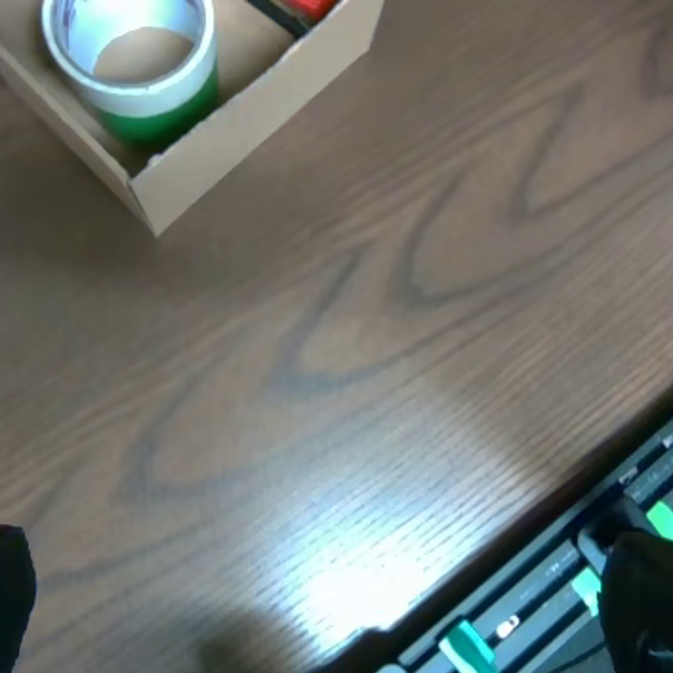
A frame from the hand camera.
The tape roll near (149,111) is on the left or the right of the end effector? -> left
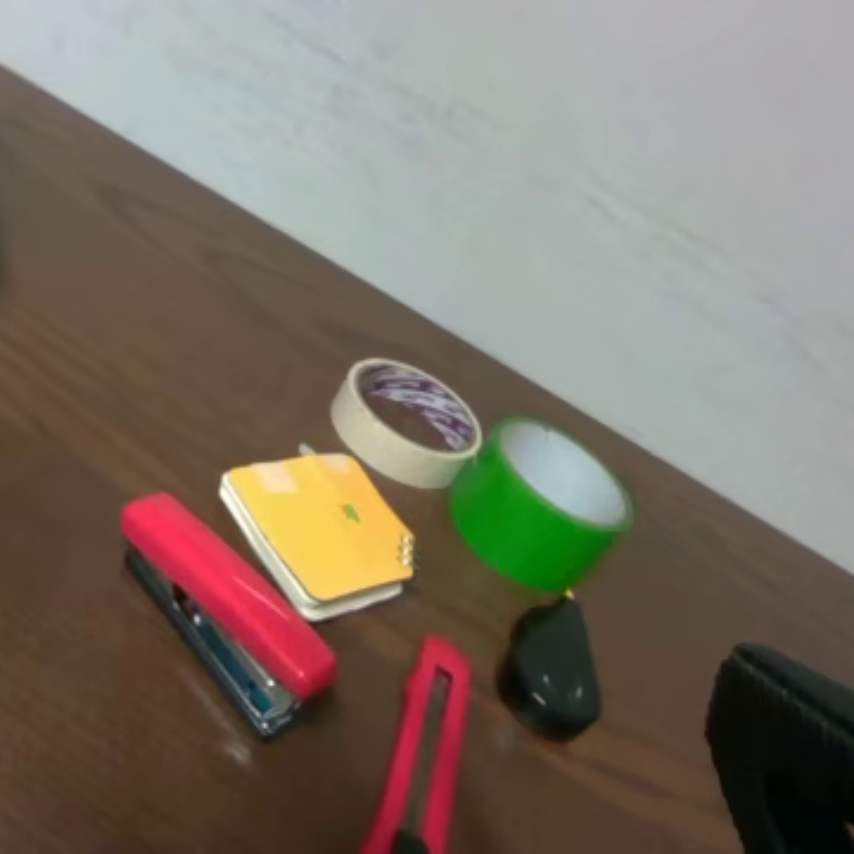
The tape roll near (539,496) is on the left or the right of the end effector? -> right
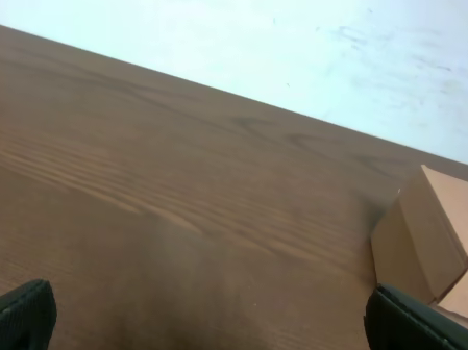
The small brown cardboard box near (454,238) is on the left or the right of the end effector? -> right
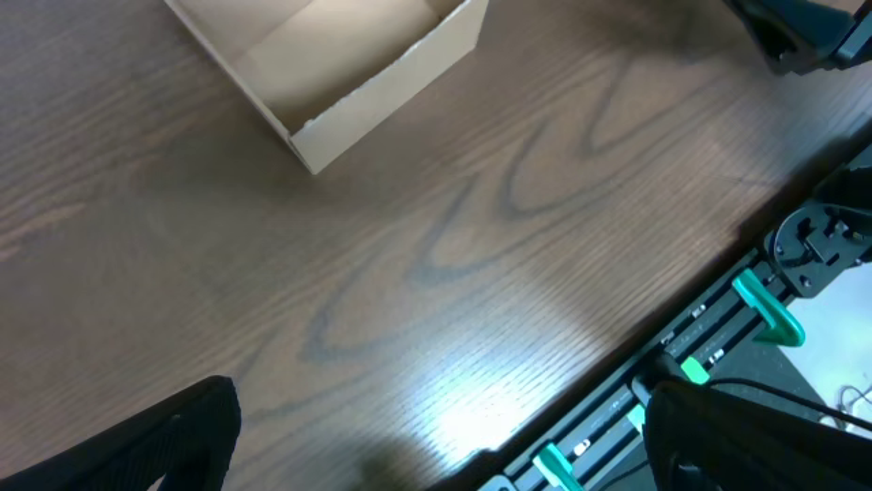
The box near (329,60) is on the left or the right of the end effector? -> left
